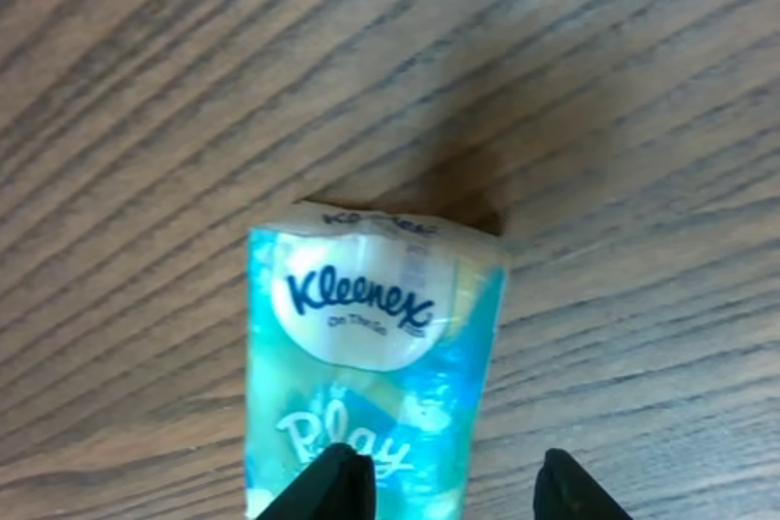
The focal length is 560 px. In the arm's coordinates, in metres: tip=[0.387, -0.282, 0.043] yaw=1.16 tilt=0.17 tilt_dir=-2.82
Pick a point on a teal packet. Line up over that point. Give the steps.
Teal packet: at (375, 284)
Where the gripper would land: (455, 410)
Offset right in the picture ≈ -0.016 m
Offset up in the picture ≈ 0.027 m
Picture right, in the arm's axes = (cos(yaw), sin(yaw)) = (cos(1.16), sin(1.16)) = (0.399, 0.917)
Picture up, in the arm's axes = (-sin(yaw), cos(yaw)) = (-0.917, 0.399)
Move = offset right × picture right + offset up × picture up = -0.016 × (0.399, 0.917) + 0.027 × (-0.917, 0.399) = (-0.031, -0.004) m
New position = tip + move = (0.387, -0.282) + (-0.031, -0.004) = (0.356, -0.286) m
Distance to move = √((-0.031)² + (-0.004)²) = 0.031 m
Lined up before the move (within 0.02 m)? 0.031 ≥ 0.02, so no
